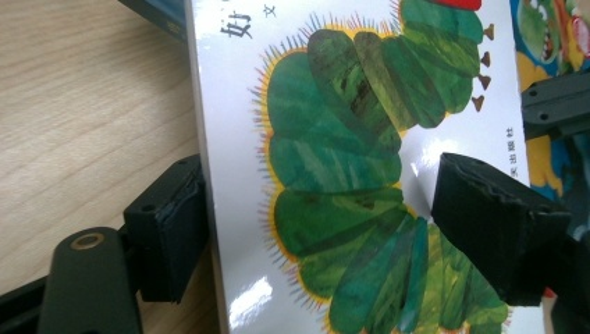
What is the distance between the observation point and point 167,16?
8.5cm

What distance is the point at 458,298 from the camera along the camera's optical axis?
4.20 inches

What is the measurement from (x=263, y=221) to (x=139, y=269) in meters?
0.03

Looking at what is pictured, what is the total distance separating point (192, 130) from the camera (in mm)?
110

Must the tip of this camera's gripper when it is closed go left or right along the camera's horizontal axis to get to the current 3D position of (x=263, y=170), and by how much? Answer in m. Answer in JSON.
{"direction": "left", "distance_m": 0.017}

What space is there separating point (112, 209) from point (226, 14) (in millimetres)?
68

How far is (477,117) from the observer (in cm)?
10.5

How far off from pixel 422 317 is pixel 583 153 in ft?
0.61

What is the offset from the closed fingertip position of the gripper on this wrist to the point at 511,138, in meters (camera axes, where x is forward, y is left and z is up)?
(0.007, -0.076, 0.013)

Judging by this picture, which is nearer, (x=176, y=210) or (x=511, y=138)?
(x=176, y=210)

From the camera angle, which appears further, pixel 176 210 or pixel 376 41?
pixel 376 41

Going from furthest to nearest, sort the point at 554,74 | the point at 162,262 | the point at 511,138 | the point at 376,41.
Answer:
the point at 554,74 > the point at 511,138 > the point at 376,41 > the point at 162,262

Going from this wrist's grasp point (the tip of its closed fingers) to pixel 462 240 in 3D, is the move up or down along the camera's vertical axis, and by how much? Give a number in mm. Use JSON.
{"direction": "down", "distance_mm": 17}

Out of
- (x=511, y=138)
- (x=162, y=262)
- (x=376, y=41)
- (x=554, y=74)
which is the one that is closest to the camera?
(x=162, y=262)

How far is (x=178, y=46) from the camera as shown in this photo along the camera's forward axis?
0.11 m

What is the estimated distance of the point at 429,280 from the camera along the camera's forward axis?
0.10 meters

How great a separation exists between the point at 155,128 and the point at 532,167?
0.613 feet

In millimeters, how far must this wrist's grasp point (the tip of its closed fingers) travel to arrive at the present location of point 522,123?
89

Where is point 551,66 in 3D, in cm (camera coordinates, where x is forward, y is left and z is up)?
(19.7, -16.9, 6.7)

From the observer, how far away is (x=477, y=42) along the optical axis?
114mm

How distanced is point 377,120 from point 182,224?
0.06 metres

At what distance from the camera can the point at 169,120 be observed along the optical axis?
10.6 centimetres

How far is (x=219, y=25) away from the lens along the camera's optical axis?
0.07 meters

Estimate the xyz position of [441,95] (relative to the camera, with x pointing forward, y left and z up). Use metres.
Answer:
(0.098, -0.048, 0.023)

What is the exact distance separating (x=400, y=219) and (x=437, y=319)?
0.04m

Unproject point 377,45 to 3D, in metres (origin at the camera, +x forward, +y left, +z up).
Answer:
(0.088, -0.024, 0.036)
